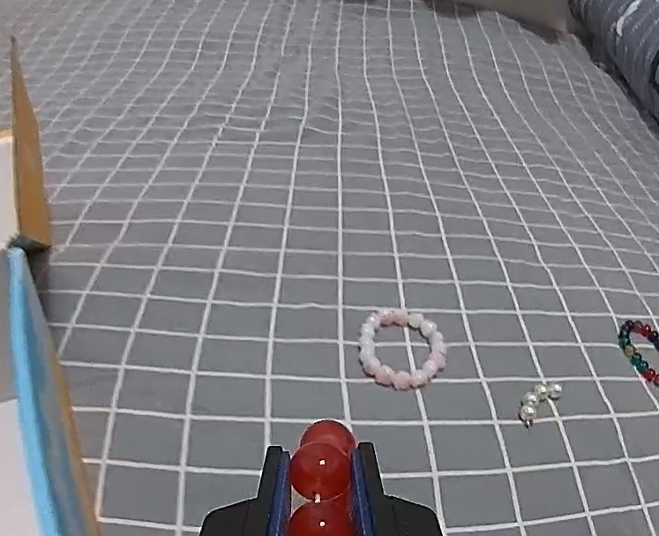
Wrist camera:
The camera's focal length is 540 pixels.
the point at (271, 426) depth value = 32.5 centimetres
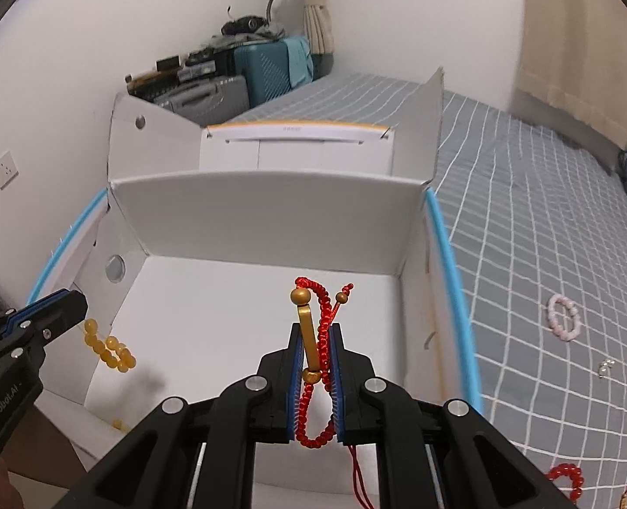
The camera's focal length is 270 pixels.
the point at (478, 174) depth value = 50.2 centimetres
